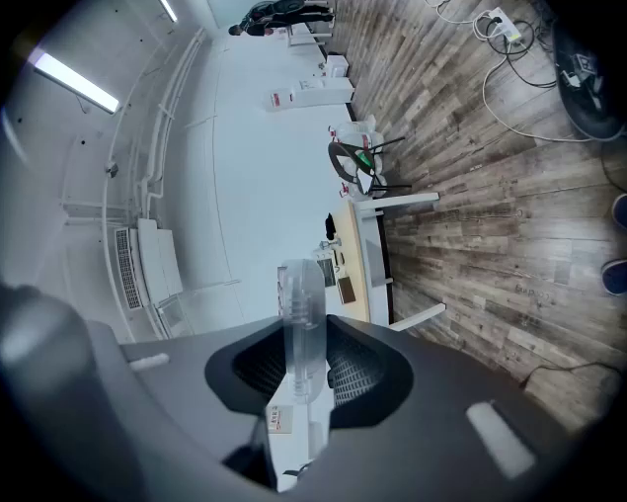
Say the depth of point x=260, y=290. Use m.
1.874 metres.
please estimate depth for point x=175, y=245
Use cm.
174.9 centimetres.
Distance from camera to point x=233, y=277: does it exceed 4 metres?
No.
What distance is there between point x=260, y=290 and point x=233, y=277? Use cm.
40.1 centimetres.
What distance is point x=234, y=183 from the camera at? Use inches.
68.0 inches.
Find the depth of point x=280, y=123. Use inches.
65.8 inches.
